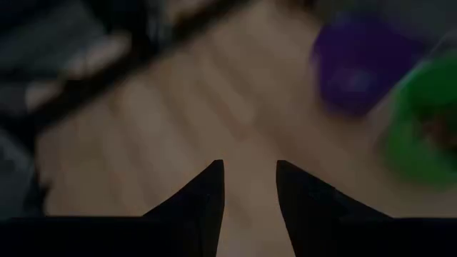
the purple bucket at (364, 54)_width (mm) = 157
straight-line distance the green bucket at (421, 161) to the purple bucket at (364, 54) (mm) = 225
farther from lens, the purple bucket at (364, 54) or the green bucket at (421, 161) = purple bucket
